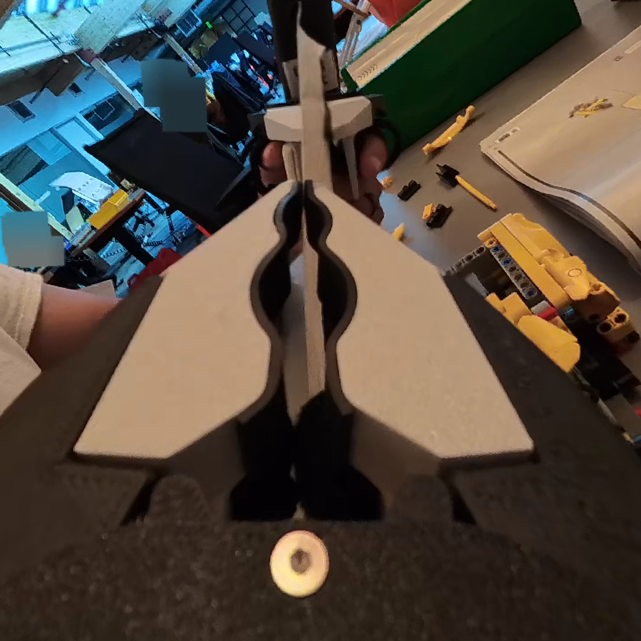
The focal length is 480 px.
> Checking: how far is the green box at (466, 48) from my camera right now? Answer in a sentence.
The depth is 19.5 inches.
> Checking: how far is the partly built yellow model at (546, 288) from my camera right now? Answer in a sentence.
The depth is 9.2 inches.
> Checking: how far is the spot at pixel (413, 381) from my camera right now? Answer in a sentence.
The depth is 3.0 inches.
> Checking: how far is the spot at pixel (283, 14) from my camera right now? Answer in a sentence.
The depth is 11.9 inches.
